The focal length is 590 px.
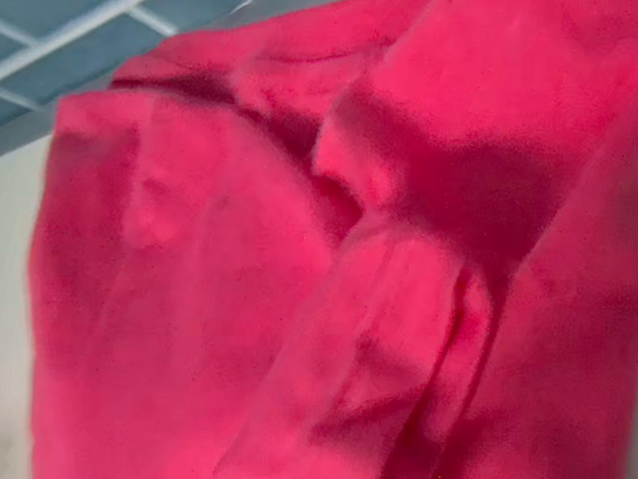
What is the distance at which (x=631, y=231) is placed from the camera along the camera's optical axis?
4.08 inches

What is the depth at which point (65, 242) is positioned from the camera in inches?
9.34

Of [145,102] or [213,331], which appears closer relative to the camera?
[213,331]

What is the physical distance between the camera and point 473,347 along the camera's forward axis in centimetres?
11.2

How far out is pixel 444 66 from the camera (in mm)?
135

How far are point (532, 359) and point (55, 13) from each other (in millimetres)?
288

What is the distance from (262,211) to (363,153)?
0.153 ft

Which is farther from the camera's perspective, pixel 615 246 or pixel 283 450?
pixel 283 450

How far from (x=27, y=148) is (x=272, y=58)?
0.17m

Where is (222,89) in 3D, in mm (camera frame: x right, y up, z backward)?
(-28, 46, -228)

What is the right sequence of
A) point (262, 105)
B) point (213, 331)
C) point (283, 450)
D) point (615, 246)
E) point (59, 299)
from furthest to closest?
point (59, 299) → point (262, 105) → point (213, 331) → point (283, 450) → point (615, 246)

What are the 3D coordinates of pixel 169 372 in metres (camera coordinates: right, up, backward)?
(-0.039, -0.036, -0.191)

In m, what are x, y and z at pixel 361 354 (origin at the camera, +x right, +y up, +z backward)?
(0.009, -0.021, -0.119)

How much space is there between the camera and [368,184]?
0.466ft

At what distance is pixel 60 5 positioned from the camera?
1.054ft

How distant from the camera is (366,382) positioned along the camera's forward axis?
11.8cm

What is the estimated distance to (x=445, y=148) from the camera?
0.446ft

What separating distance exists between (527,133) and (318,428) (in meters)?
0.07

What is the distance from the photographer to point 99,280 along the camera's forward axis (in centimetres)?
22.7

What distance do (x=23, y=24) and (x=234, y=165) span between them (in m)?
0.19

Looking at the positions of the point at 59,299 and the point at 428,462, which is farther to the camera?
the point at 59,299

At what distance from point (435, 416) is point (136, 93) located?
166mm

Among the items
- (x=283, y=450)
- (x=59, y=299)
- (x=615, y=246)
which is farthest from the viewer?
(x=59, y=299)
